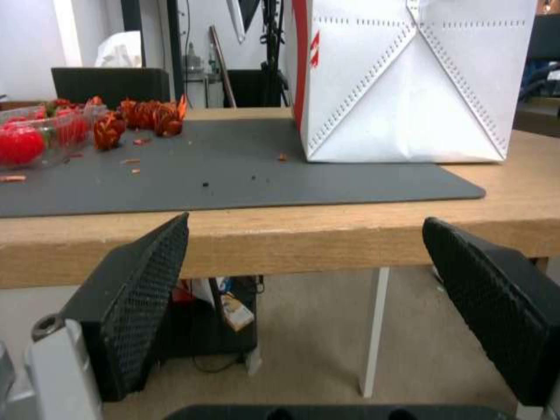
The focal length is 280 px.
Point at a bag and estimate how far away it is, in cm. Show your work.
Location: (409, 87)
Opposite edges: (305, 81), (520, 81)
Size in the image = 520 - 305 = 215 px
True size ≈ 20.0 cm
Distance from the camera = focal length * true size / size in the image = 280 * 20.0 / 215 = 26.0 cm
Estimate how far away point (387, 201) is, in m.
0.19
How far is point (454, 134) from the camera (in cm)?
26.2
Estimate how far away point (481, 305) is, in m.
0.09
